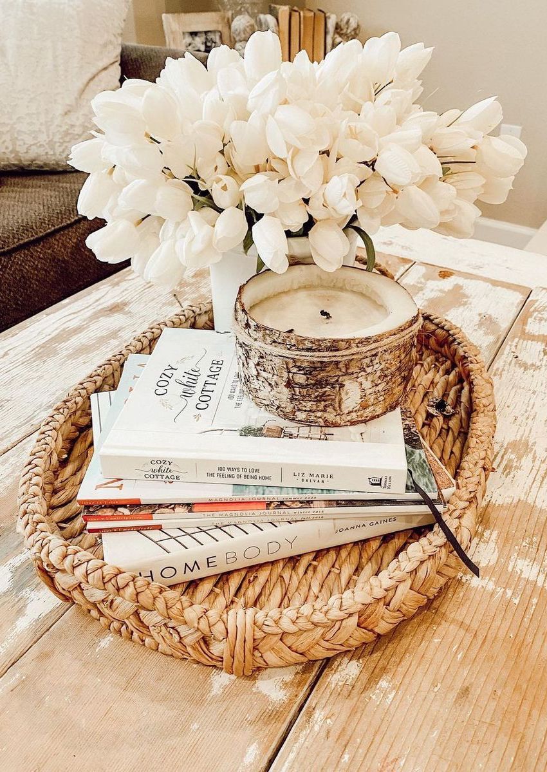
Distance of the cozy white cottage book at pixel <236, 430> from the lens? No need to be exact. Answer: 658 millimetres.
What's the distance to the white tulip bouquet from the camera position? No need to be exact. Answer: 649 millimetres.
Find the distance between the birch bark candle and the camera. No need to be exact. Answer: 625 millimetres.
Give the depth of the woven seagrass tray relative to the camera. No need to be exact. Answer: 627 millimetres.
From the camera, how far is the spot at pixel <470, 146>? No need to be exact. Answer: 684 millimetres.
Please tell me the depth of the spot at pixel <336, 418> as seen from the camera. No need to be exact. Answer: 665 millimetres.
